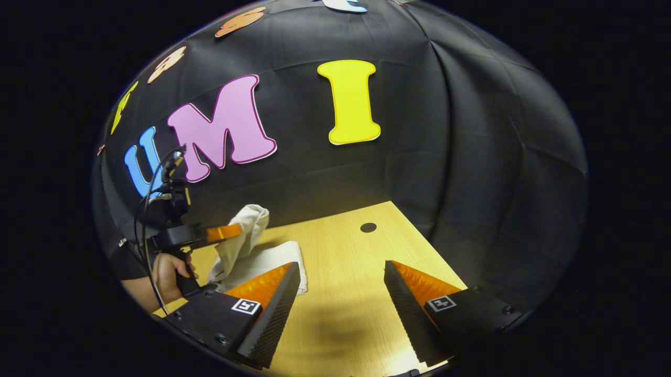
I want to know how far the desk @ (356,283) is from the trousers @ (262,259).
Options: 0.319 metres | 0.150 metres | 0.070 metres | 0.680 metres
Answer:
0.319 metres
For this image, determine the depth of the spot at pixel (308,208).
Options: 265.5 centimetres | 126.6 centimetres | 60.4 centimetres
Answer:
60.4 centimetres
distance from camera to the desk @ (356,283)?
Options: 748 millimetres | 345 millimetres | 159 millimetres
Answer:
345 millimetres
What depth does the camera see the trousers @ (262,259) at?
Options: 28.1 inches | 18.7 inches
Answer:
18.7 inches
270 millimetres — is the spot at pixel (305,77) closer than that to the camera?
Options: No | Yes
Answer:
No
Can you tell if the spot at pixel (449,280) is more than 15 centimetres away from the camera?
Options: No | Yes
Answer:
Yes
